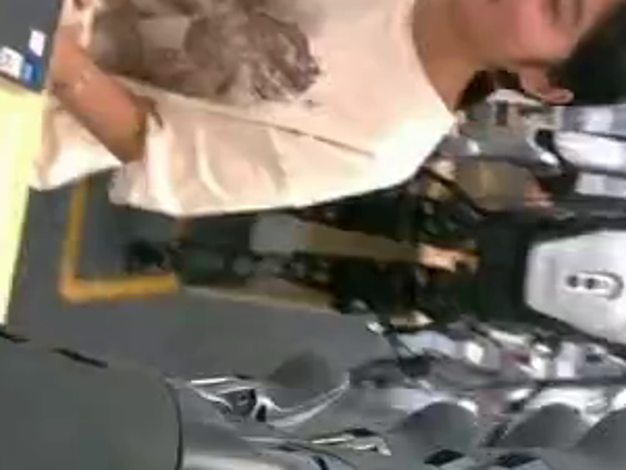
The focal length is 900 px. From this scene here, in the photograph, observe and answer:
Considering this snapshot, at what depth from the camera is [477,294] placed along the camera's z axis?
6.776 feet

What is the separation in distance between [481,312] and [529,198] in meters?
0.287

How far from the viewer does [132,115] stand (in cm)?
107.8

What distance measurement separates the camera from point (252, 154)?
1.068 meters

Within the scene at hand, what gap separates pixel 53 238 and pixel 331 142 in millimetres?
1167

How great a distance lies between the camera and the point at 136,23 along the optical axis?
110.0cm

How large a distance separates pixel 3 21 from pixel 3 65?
3.0 cm

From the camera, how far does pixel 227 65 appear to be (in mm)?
1065

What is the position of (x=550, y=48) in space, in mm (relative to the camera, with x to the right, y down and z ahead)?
(256, -201, 940)

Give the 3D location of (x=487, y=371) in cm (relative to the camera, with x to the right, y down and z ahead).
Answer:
(41.2, 31.8, 208.4)

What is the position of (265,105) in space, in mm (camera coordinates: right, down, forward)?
(-51, -151, 1057)

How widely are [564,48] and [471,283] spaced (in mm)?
1181

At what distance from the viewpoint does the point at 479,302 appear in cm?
206.5

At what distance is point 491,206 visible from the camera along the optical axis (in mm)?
2050

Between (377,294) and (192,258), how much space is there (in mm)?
482

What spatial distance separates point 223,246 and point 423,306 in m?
0.531

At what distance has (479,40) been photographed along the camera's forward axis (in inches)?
38.59

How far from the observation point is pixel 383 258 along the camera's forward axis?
2.134m
